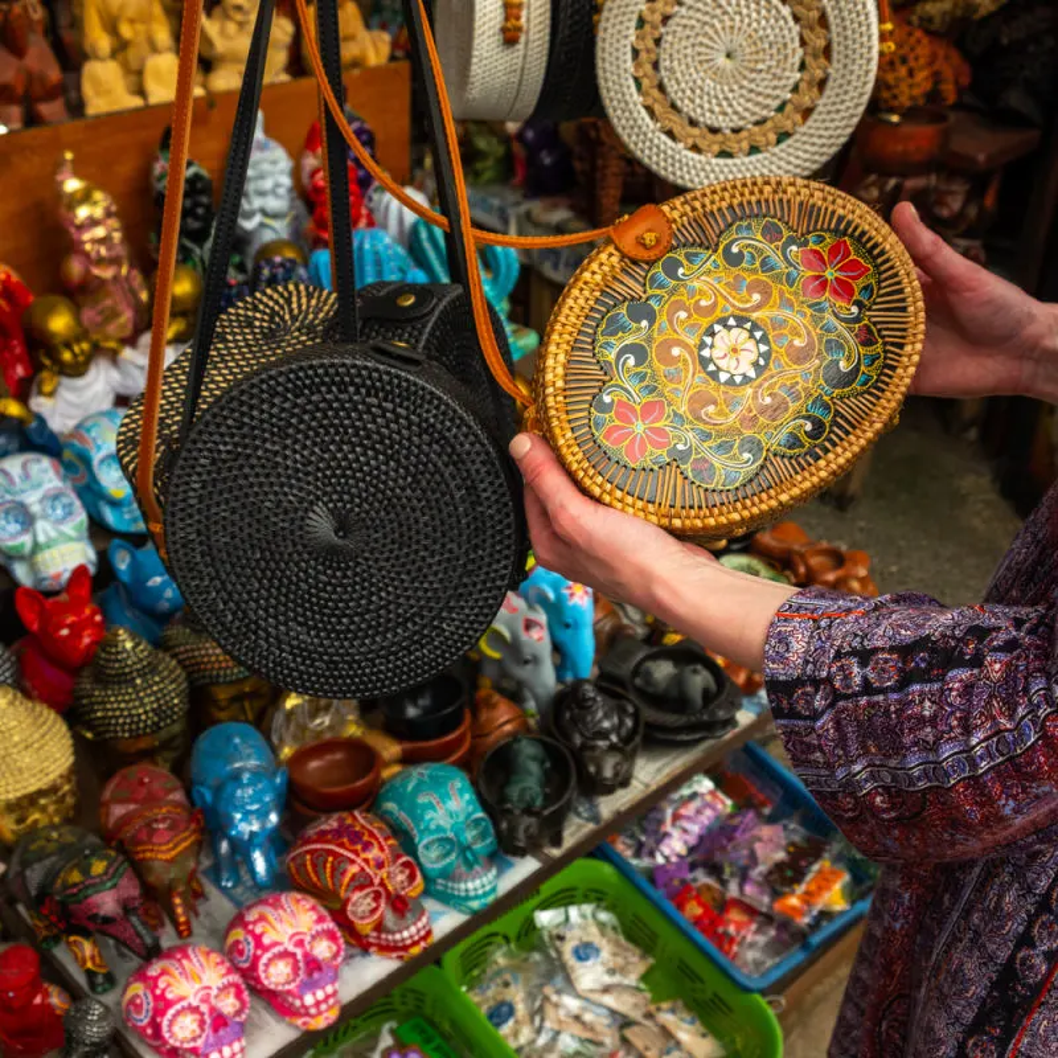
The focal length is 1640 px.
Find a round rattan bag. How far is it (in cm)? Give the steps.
Pixel: (732, 356)
Endpoints: (565, 464), (901, 245)
Apparent size = sqrt((901 - 565)^2 + (464 - 245)^2) = 401 px
Actual size ≈ 19.2 cm
Distance from the camera = focal length * actual size / apparent size = 1640 * 19.2 / 401 = 78.5 cm
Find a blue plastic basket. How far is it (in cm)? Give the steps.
Pixel: (783, 808)
Endpoints: (741, 985), (773, 758)
Apparent size = sqrt((773 - 741)^2 + (985 - 758)^2) = 229 px
Actual size ≈ 20.7 cm
Distance from the camera = focal length * actual size / apparent size = 1640 * 20.7 / 229 = 148.2 cm
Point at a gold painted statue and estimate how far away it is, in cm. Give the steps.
Pixel: (68, 364)
Endpoints: (49, 294), (82, 418)
Apparent size = sqrt((82 - 49)^2 + (418 - 294)^2) = 128 px
Actual size ≈ 10.9 cm
Distance from the camera = focal length * actual size / apparent size = 1640 * 10.9 / 128 = 139.7 cm
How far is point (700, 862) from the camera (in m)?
1.467
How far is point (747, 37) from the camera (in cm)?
97.4
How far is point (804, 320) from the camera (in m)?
0.795
